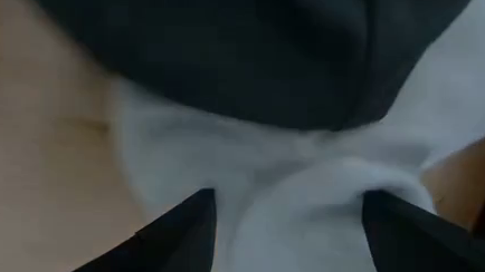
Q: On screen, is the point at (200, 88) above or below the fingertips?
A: above
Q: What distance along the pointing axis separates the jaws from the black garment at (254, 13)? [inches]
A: 0.3
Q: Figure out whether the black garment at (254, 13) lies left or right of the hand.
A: left
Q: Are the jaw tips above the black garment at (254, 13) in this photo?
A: no
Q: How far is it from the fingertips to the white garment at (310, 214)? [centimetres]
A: 0.9
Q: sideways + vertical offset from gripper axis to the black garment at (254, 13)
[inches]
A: left by 0.4 / up by 2.1
